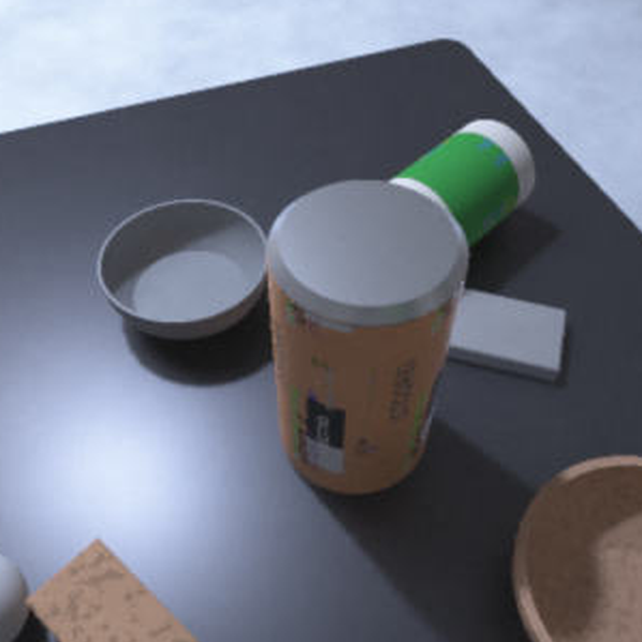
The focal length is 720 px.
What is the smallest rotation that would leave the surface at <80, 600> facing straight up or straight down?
0 degrees.
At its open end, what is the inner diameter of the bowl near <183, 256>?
8.1 centimetres.
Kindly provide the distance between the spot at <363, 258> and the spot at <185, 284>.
17.1 centimetres.
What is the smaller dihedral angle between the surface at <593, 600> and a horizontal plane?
0 degrees.
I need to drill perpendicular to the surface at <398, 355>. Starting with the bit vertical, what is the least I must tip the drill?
90 degrees.
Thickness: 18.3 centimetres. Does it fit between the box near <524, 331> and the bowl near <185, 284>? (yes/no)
No.
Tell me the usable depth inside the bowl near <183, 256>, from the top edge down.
2.5 centimetres.
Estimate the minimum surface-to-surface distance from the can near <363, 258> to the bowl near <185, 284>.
4.0 centimetres.
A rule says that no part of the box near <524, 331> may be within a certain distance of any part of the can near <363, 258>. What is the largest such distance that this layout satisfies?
2.8 centimetres.
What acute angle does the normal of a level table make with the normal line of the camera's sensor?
40 degrees.
